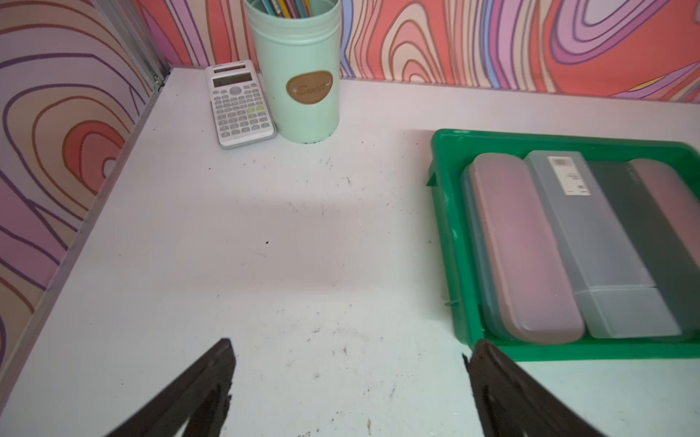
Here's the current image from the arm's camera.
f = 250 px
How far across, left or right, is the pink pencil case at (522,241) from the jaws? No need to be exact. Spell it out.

twenty centimetres to the right

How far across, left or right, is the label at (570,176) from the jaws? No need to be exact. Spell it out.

twenty-eight centimetres to the right

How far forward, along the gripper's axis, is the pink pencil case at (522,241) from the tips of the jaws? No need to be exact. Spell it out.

seventeen centimetres

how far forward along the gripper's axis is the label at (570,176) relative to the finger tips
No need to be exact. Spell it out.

twenty-three centimetres

